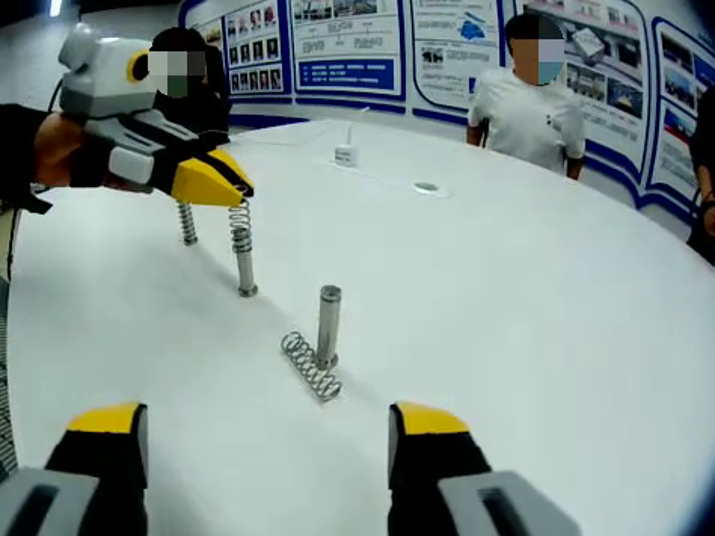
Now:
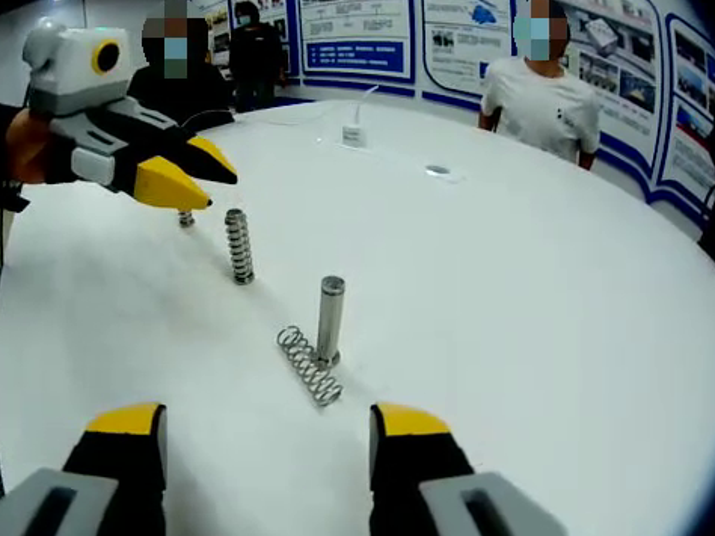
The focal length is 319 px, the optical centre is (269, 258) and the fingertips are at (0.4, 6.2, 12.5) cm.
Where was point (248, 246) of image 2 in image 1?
[251, 263]
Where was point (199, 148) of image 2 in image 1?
[218, 159]
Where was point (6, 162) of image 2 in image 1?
[32, 164]
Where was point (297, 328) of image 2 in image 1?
[299, 333]
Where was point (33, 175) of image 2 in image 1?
[59, 178]
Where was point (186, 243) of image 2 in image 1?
[190, 259]
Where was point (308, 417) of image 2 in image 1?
[310, 416]
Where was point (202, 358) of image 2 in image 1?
[211, 362]
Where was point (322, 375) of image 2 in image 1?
[323, 373]
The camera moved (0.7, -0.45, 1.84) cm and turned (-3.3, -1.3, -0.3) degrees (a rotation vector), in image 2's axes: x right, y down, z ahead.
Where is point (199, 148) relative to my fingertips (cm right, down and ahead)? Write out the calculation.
Match in image 1: (218, 159)
Lens distortion: too large to triangulate
Depth ≈ 21.2 cm
Right of the camera ≈ -4.9 cm
Down from the camera ≈ -7.7 cm
Offset = (right, down, depth) - fingertips = (-4.9, -7.7, 21.2) - (0.4, 6.2, 12.5) = (-5.3, -13.9, 8.7) cm
Is that point where the fingertips would close? no
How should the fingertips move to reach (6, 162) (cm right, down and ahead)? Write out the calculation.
Match in image 1: (32, 164)
Lens distortion: too large to triangulate
Depth ≈ 18.8 cm
Right of the camera ≈ -21.7 cm
Down from the camera ≈ -7.9 cm
Offset = (right, down, depth) - fingertips = (-21.7, -7.9, 18.8) - (0.4, 6.2, 12.5) = (-22.1, -14.1, 6.3) cm
Is that point where the fingertips would close? no
